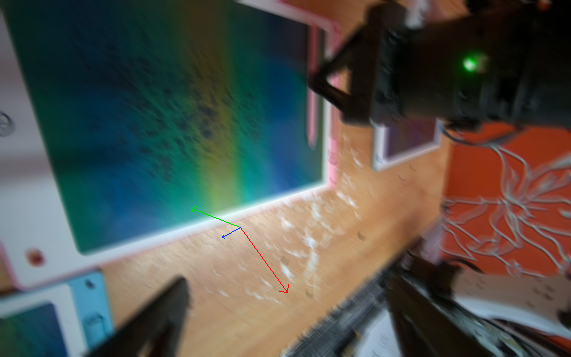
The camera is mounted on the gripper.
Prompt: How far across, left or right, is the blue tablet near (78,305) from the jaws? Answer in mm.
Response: 144 mm to the left

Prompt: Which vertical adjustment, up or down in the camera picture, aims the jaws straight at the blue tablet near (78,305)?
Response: Down

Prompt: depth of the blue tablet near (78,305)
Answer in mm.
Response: 137 mm

